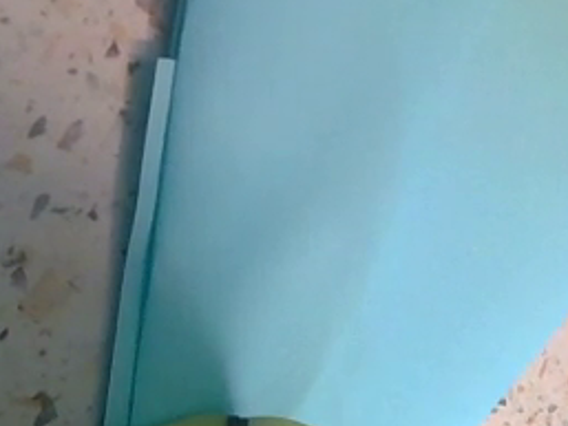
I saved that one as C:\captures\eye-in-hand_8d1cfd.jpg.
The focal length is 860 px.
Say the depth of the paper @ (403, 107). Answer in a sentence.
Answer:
By my estimate, the paper @ (403, 107) is 4.0 inches from the camera.
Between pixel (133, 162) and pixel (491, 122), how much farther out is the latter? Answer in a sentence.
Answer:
The depth gap between pixel (133, 162) and the farther pixel (491, 122) is 1.2 inches.
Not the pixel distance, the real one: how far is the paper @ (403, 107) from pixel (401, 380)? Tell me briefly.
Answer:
The distance from the paper @ (403, 107) to pixel (401, 380) is 1.4 inches.
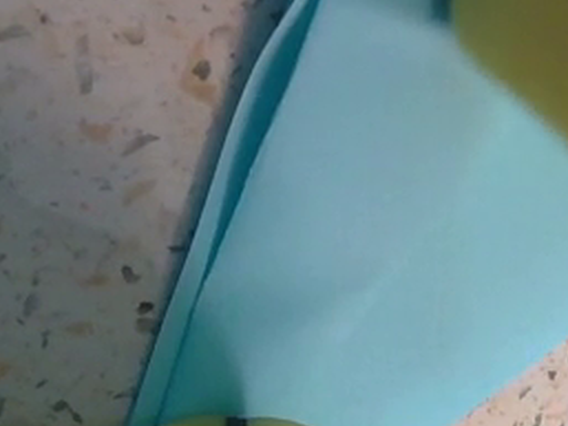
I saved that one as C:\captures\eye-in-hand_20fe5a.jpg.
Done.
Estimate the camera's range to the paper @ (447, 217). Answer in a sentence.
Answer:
Looking through the camera, the paper @ (447, 217) is about 4.2 inches away.
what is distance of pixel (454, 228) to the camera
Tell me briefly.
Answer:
Pixel (454, 228) appears at a camera distance of 4.3 inches.
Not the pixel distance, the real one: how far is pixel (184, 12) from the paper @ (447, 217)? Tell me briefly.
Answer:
From pixel (184, 12) to the paper @ (447, 217) it is 1.7 inches.
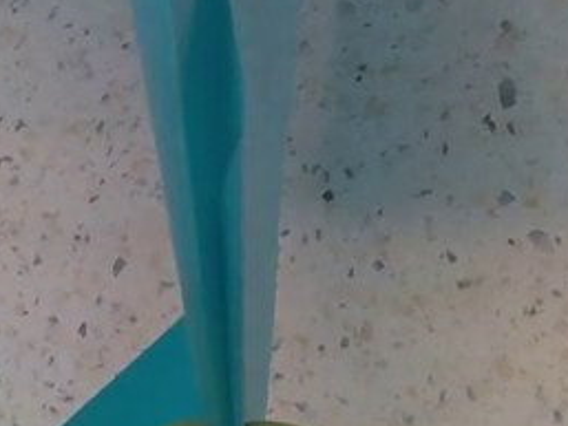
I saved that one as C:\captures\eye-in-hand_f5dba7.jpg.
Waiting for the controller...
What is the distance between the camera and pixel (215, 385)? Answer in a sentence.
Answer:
The estimated depth of pixel (215, 385) from the camera is 2.8 inches.
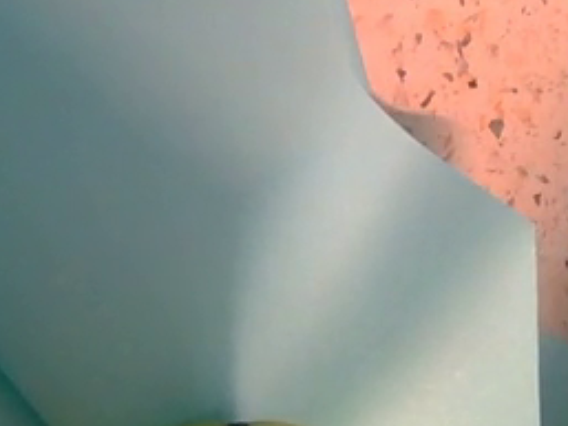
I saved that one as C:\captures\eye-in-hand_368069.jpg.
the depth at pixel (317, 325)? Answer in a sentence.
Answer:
The distance from the camera to pixel (317, 325) comes out to 3.8 inches.
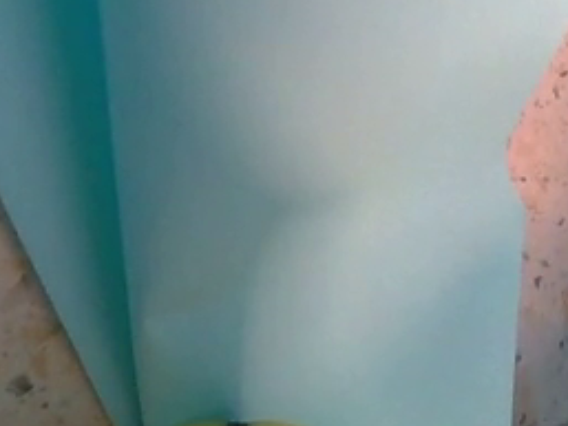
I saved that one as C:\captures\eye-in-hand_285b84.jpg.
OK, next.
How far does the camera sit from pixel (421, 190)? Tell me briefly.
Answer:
The camera depth at pixel (421, 190) is 4.2 inches.
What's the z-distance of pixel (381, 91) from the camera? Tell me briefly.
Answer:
The range from the camera to pixel (381, 91) is 3.8 inches.
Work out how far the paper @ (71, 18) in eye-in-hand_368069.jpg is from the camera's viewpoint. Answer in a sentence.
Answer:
Measured from the camera, the paper @ (71, 18) in eye-in-hand_368069.jpg is 2.8 inches away.
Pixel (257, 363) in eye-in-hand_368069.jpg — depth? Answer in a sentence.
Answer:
The distance between the lens and pixel (257, 363) in eye-in-hand_368069.jpg is 3.7 inches.
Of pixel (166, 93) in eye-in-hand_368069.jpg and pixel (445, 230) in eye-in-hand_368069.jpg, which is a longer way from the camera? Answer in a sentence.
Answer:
Of pixel (166, 93) in eye-in-hand_368069.jpg and pixel (445, 230) in eye-in-hand_368069.jpg, the one farther from the camera is pixel (445, 230) in eye-in-hand_368069.jpg.
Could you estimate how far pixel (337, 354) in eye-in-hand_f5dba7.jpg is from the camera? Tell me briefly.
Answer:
The camera depth at pixel (337, 354) in eye-in-hand_f5dba7.jpg is 7.2 inches.
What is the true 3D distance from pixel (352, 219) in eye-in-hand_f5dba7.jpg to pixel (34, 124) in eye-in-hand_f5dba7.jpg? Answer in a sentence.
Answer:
Pixel (34, 124) in eye-in-hand_f5dba7.jpg lies at a distance from pixel (352, 219) in eye-in-hand_f5dba7.jpg of about 3.3 inches.
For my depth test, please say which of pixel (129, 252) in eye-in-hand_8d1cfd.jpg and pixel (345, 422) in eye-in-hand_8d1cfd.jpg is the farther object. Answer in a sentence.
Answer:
Given pixel (129, 252) in eye-in-hand_8d1cfd.jpg and pixel (345, 422) in eye-in-hand_8d1cfd.jpg, the farther one from the lens is pixel (345, 422) in eye-in-hand_8d1cfd.jpg.
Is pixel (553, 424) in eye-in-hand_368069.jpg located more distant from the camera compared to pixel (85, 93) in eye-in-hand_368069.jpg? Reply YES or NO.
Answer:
YES.
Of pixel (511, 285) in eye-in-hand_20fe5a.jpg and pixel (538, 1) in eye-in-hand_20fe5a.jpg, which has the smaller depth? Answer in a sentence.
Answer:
When pixel (511, 285) in eye-in-hand_20fe5a.jpg and pixel (538, 1) in eye-in-hand_20fe5a.jpg are compared by distance to the camera, the closer is pixel (538, 1) in eye-in-hand_20fe5a.jpg.
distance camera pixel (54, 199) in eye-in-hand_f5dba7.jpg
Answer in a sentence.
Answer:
The camera sees pixel (54, 199) in eye-in-hand_f5dba7.jpg at a depth of 8.2 inches.
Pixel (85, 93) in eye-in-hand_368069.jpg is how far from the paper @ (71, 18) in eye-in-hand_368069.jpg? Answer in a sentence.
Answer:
As the crow flies, the paper @ (71, 18) in eye-in-hand_368069.jpg to pixel (85, 93) in eye-in-hand_368069.jpg is 0.3 inches.
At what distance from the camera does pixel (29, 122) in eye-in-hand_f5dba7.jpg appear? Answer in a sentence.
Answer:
Pixel (29, 122) in eye-in-hand_f5dba7.jpg lies at roughly 8.2 inches from the camera.
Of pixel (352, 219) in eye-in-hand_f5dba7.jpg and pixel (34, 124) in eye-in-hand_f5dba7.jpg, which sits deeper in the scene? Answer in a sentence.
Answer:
Checking pixel (352, 219) in eye-in-hand_f5dba7.jpg against pixel (34, 124) in eye-in-hand_f5dba7.jpg, the farther from the camera turns out to be pixel (34, 124) in eye-in-hand_f5dba7.jpg.
